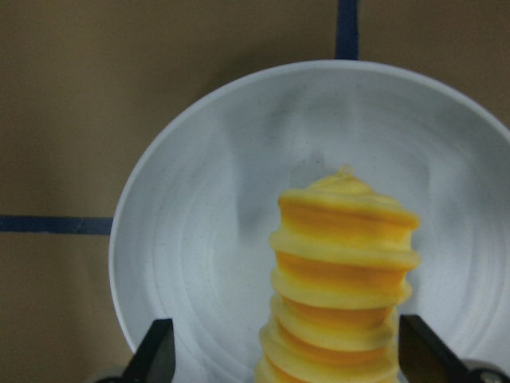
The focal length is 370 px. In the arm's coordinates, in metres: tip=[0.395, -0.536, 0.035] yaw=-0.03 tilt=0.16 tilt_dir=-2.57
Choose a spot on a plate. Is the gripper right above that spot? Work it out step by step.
Plate: at (192, 261)
Where the gripper would land: (283, 325)
Gap right in the picture ≈ -0.049 m
Gap up in the picture ≈ 0.015 m
Picture right, in the arm's axes = (cos(yaw), sin(yaw)) = (cos(-0.03), sin(-0.03)) = (1.000, -0.030)
Picture up, in the arm's axes = (-sin(yaw), cos(yaw)) = (0.030, 1.000)
Move = gap right × picture right + gap up × picture up = -0.049 × (1.000, -0.030) + 0.015 × (0.030, 1.000) = (-0.049, 0.016) m
Goal = tip + move = (0.395, -0.536) + (-0.049, 0.016) = (0.346, -0.520) m
Distance to move = √((-0.049)² + 0.016²) = 0.052 m
Lined up (within 0.02 m)? 0.052 ≥ 0.02, so no
